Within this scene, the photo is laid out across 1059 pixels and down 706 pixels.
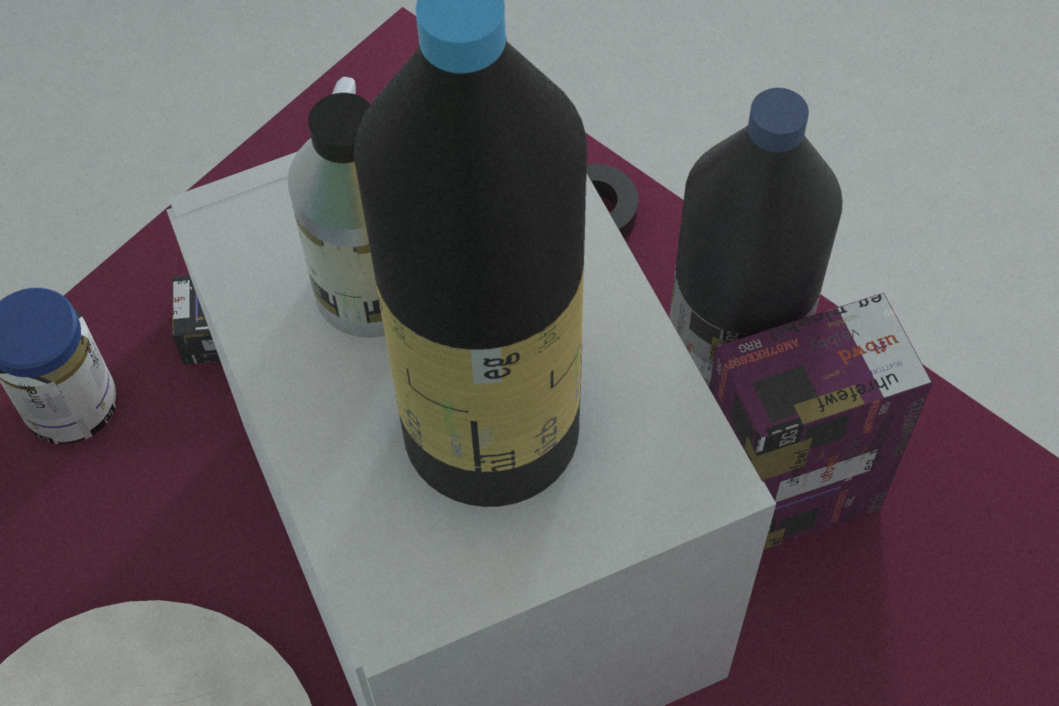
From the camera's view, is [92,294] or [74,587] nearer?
[74,587]

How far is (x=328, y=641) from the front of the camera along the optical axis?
1.053 metres

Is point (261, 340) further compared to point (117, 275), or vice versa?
point (117, 275)

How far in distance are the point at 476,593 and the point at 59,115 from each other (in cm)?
182.2

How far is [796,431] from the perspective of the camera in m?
0.931

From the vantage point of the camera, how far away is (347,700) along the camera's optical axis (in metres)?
1.034

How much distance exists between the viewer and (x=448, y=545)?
80.3cm

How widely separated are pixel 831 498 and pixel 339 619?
37.8 centimetres

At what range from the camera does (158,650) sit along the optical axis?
40.93 inches

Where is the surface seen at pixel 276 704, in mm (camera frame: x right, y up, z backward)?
(-154, -214, -1017)

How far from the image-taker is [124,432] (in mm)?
1127

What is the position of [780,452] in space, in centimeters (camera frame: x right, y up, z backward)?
(14.2, -5.7, -94.9)

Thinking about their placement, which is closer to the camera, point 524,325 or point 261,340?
point 524,325

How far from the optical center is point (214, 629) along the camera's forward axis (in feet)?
3.403

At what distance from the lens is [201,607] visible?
1065mm

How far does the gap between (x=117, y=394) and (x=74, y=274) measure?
1215 millimetres

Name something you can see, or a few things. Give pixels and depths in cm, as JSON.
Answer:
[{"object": "jar", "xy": [53, 367], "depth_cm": 104.0}, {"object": "box", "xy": [823, 411], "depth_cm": 93.1}]

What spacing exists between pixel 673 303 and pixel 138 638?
39.1cm
